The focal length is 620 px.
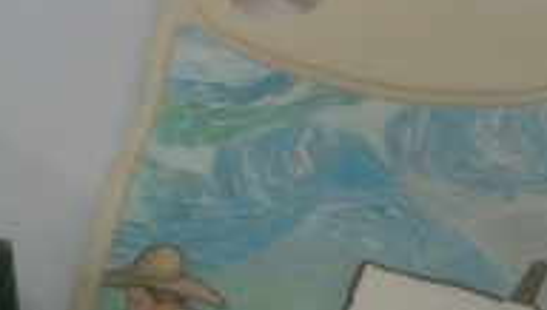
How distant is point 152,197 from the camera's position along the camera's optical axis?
10.7 centimetres

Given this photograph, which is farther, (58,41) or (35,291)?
(58,41)

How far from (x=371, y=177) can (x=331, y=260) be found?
0.053ft

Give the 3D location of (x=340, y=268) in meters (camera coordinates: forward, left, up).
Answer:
(0.100, -0.011, -0.019)

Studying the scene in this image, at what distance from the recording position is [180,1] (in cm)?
12.8

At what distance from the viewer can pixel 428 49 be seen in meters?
0.117

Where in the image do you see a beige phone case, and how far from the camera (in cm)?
(397, 163), 10.7 cm

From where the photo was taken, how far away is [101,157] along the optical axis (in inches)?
4.48

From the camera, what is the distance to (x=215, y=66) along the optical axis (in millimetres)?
118

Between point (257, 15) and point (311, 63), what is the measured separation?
1.6 cm

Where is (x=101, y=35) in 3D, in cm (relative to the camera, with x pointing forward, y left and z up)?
(12.5, 3.4, 2.4)

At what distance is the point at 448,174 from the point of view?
10.7cm

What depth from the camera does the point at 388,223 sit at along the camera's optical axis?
0.338ft

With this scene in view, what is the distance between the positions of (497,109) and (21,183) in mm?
87

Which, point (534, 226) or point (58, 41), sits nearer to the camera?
point (534, 226)

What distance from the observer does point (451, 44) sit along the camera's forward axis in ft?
0.386

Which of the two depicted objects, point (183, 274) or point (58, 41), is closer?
point (183, 274)

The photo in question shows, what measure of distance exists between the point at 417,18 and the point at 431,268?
0.048 m
